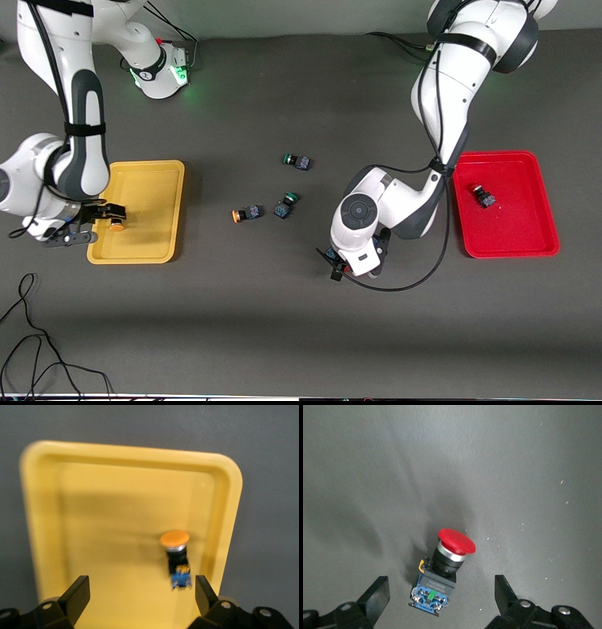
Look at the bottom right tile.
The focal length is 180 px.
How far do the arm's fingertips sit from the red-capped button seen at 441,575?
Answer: Approx. 0.4 in
